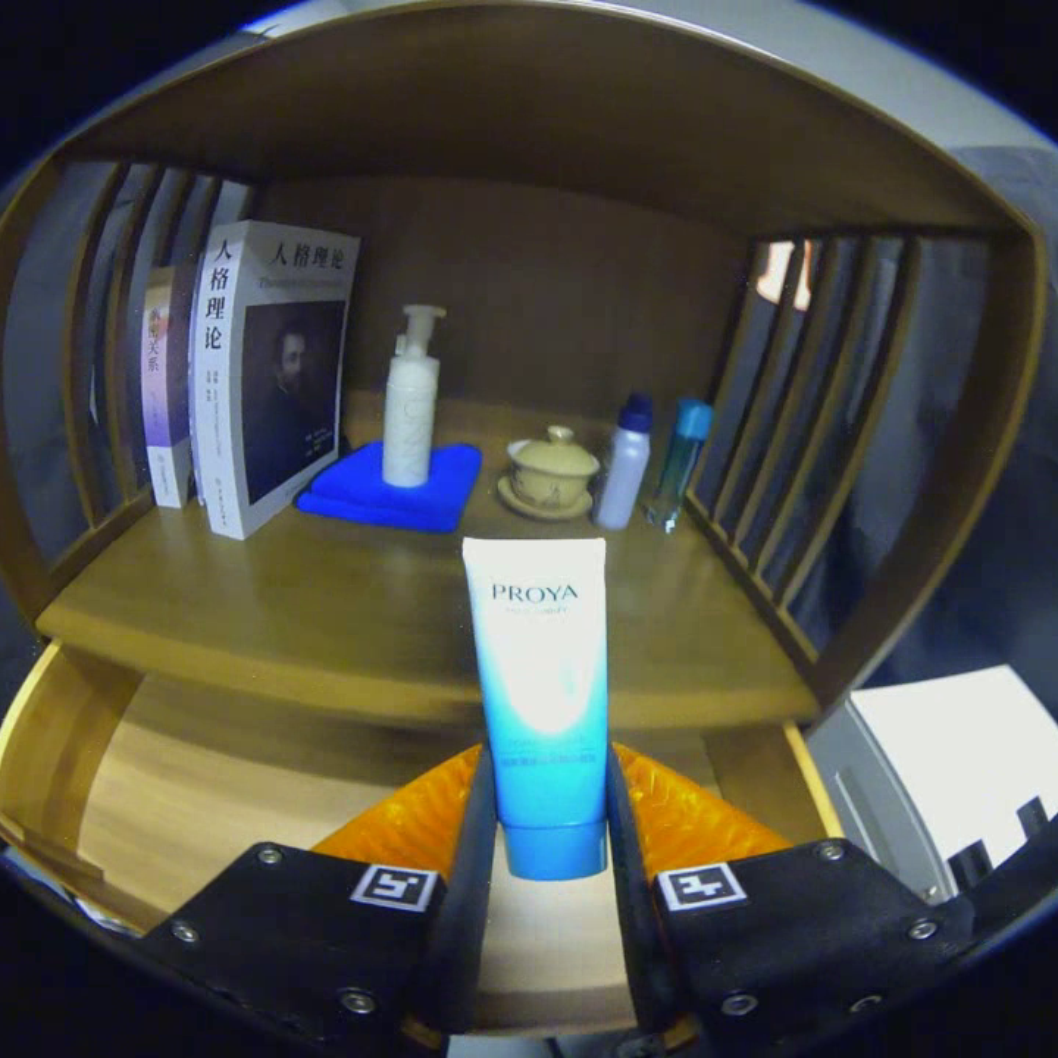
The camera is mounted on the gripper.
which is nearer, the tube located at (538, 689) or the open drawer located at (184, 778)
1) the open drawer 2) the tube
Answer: 2
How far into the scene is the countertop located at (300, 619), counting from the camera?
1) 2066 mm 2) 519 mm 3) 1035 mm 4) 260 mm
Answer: 4
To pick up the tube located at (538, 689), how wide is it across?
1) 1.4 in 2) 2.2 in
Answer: 1
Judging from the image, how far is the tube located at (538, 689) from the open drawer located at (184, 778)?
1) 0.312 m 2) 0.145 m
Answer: 1
